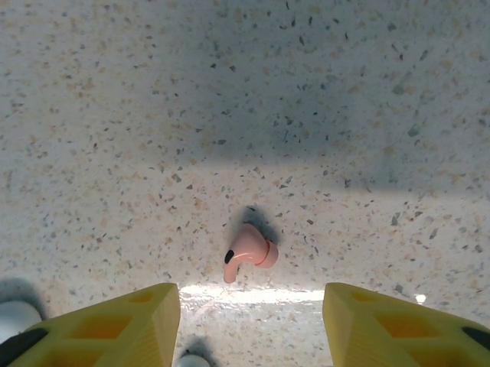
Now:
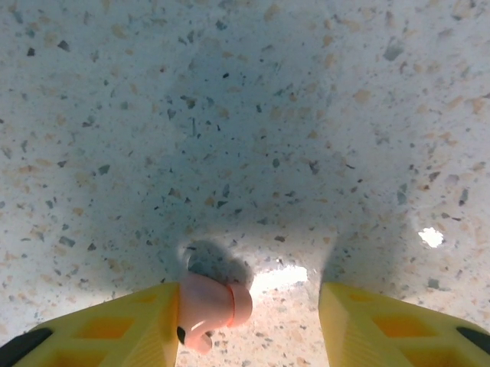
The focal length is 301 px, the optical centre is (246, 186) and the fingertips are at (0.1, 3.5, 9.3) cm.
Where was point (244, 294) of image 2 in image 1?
[274, 249]
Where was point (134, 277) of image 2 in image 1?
[207, 216]
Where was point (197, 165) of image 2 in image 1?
[277, 158]
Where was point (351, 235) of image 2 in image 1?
[355, 235]
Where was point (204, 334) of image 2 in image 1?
[239, 266]
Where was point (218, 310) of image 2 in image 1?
[259, 250]
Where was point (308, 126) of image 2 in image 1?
[351, 157]
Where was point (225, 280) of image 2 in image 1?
[265, 237]
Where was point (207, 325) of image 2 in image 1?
[247, 257]
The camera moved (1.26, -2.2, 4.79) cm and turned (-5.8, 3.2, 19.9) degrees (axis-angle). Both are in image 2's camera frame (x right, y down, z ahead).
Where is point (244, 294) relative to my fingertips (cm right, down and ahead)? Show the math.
Same point in image 1: (274, 249)
Lens distortion: small
Without the rotation = (274, 249) rotated by (5.8, -3.2, -19.9) degrees = (271, 208)
Parallax in y = 208 - 294 = -86 px
Pixels from centre = 208 - 186 = 22 px
Depth = (focal length * move down - pixels from centre * move ahead) / parallax = (301 * (-2.2) - 22 * 4.79) / (-86) = (-662.2 - 105.38) / (-86) = -767.58 / (-86) = 8.9 cm
Right of the camera = (x - centre x) * depth / focal length = (244 - 246) * 8.9 / 301 = -0.1 cm
Down from the camera = (y - centre y) * depth / focal length = (294 - 186) * 8.9 / 301 = 3.2 cm
From the fingertips = (right, down, depth) - fingertips = (-0.1, 3.2, 8.9) - (0.1, 3.5, 9.3) = (-0.2, -0.3, -0.4) cm
Would the fingertips close on that exact spot? yes
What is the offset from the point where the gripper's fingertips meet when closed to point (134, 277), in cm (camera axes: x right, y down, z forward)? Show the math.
Same point in image 1: (207, 216)
Lens distortion: small
Without the rotation = (207, 216) rotated by (5.8, -3.2, -19.9) degrees = (198, 201)
Parallax in y = 201 - 277 = -76 px
Pixels from centre = 201 - 186 = 15 px
Depth = (focal length * move down - pixels from centre * move ahead) / parallax = (301 * (-2.2) - 15 * 4.79) / (-76) = (-662.2 - 71.85) / (-76) = -734.05 / (-76) = 9.7 cm
Right of the camera = (x - centre x) * depth / focal length = (134 - 246) * 9.7 / 301 = -3.6 cm
Down from the camera = (y - centre y) * depth / focal length = (277 - 186) * 9.7 / 301 = 2.9 cm
From the fingertips = (right, down, depth) - fingertips = (-3.6, 2.9, 9.7) - (0.1, 3.5, 9.3) = (-3.7, -0.6, 0.4) cm
Would the fingertips close on that exact spot? maybe
